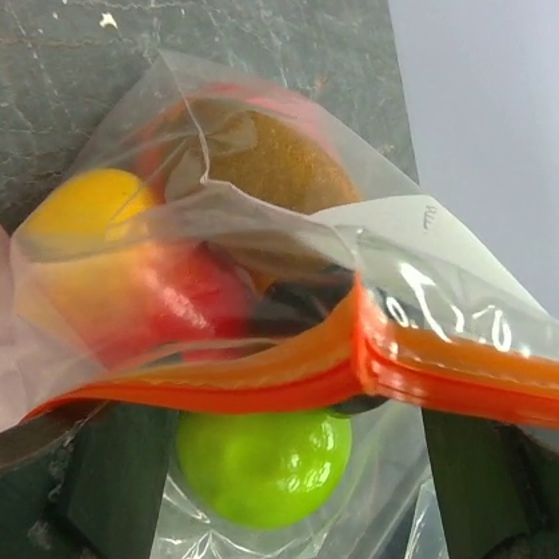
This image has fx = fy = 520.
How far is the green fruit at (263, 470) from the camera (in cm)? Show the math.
Physical size ≈ 6.3 cm
Edges: (183, 472), (345, 469)
Apparent size = sqrt((345 - 183)^2 + (472 - 469)^2) = 162 px
Distance = focal length * physical size / apparent size = 520 * 6.3 / 162 = 20.2 cm
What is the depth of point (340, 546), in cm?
37.5
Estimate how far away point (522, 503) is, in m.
0.074
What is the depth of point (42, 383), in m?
0.180
